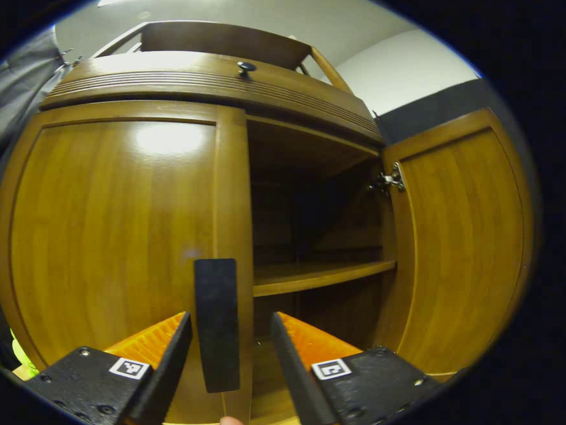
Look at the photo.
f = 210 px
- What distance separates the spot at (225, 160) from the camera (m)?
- 0.187 m
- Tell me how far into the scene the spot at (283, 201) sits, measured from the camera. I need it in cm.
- 60.5 cm
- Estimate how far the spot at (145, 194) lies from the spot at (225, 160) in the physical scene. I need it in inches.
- 3.3 in
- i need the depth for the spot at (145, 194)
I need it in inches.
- 5.7 in
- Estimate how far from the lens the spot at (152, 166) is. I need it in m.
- 0.152 m
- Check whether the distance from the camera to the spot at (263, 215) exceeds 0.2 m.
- yes
